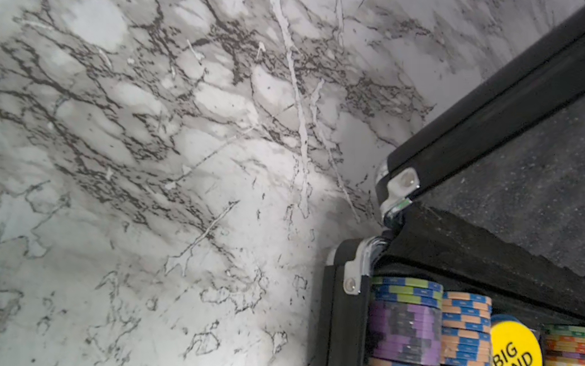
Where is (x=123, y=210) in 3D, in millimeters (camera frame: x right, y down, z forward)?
(-65, 10, 138)

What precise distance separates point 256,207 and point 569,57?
12.1 cm

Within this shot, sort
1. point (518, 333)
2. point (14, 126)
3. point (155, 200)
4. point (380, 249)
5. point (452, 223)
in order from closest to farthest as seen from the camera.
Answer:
point (14, 126) → point (155, 200) → point (380, 249) → point (452, 223) → point (518, 333)

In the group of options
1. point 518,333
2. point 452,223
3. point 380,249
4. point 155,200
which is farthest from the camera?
point 518,333

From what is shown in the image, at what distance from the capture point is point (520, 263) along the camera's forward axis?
0.24m

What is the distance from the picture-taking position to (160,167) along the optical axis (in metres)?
0.15

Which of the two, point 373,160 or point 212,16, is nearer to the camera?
point 212,16

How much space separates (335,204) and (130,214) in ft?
0.36

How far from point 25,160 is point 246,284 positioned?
9.8 centimetres

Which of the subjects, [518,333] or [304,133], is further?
[518,333]

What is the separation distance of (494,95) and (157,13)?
5.31 inches

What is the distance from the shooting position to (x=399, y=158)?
0.531 feet

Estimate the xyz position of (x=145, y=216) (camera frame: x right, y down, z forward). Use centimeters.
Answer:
(-5.9, 1.3, 14.3)

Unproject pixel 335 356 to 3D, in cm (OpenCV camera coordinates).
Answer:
(1.9, 7.1, 16.1)

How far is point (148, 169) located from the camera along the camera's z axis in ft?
0.48

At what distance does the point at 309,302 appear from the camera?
0.611ft

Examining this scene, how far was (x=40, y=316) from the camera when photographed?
0.377 ft

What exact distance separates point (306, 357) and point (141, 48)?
0.497 ft

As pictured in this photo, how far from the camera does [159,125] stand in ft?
0.51

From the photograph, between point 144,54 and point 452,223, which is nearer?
point 144,54

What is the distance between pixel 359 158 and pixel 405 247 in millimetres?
65

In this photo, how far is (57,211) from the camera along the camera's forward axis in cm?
12.4

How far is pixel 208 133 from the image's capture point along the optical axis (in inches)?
6.60
